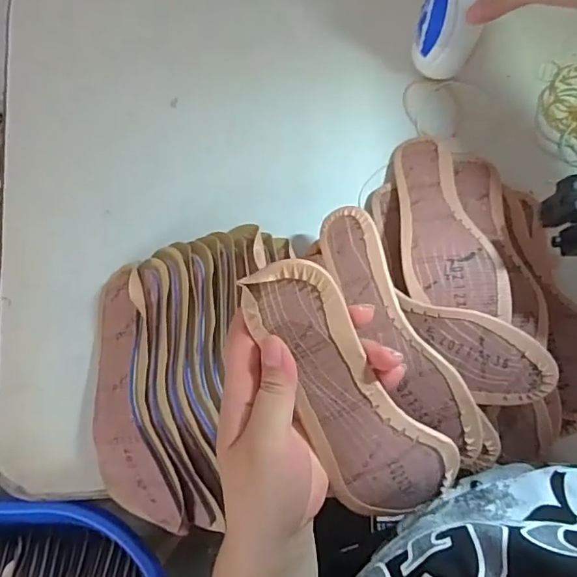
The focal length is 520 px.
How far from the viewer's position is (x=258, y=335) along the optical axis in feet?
0.933

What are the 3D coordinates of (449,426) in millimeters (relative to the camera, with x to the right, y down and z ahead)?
(127, 109, 409)

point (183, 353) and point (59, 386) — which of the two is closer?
point (183, 353)

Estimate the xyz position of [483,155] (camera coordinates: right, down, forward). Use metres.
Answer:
(0.192, -0.131, 0.512)

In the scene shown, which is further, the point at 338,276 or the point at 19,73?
the point at 19,73

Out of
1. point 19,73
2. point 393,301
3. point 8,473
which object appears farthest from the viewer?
point 19,73

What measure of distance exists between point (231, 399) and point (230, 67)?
38.4 cm

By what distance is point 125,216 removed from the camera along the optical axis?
0.511m

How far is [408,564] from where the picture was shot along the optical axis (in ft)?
0.882

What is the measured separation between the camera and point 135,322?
0.451 meters

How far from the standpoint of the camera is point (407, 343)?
1.340ft

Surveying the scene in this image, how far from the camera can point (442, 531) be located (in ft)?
0.893

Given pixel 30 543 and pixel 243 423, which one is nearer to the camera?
pixel 243 423

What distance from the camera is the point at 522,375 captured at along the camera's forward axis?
15.73 inches

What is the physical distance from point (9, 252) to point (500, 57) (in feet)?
1.701

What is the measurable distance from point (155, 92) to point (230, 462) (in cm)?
39.4

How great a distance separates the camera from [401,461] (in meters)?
0.317

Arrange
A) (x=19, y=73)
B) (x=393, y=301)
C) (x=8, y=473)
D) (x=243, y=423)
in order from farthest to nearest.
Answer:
1. (x=19, y=73)
2. (x=8, y=473)
3. (x=393, y=301)
4. (x=243, y=423)

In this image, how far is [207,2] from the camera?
533 millimetres

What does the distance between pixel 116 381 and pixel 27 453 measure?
118 mm

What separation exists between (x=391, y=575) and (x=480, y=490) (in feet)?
0.329

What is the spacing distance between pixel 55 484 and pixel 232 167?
342 millimetres

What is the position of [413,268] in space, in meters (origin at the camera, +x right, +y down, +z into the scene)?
(0.104, -0.017, 0.432)
